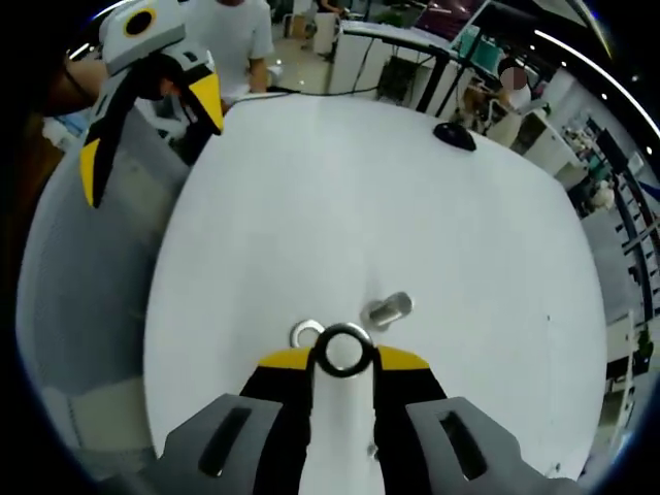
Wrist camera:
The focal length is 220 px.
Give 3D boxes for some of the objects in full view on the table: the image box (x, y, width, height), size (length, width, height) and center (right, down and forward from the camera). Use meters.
1. silver metal bolt: [362, 292, 52, 38], [0.028, 0.019, 0.066], [0.045, 0.054, 0.174] m

